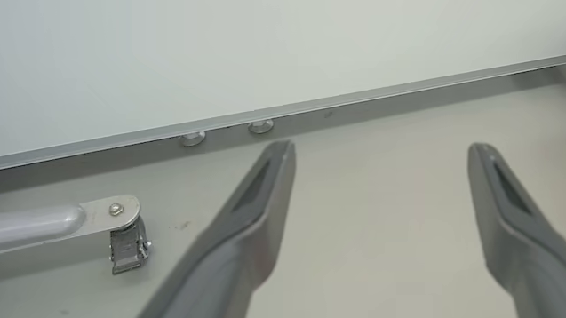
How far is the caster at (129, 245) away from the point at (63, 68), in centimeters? 20.5 cm
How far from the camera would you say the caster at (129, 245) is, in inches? 20.1 in
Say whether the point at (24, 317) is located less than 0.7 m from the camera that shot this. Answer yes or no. yes
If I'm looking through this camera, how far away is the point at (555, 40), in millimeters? 609 mm
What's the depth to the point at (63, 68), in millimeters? 513 mm
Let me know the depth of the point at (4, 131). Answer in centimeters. 55.5 cm
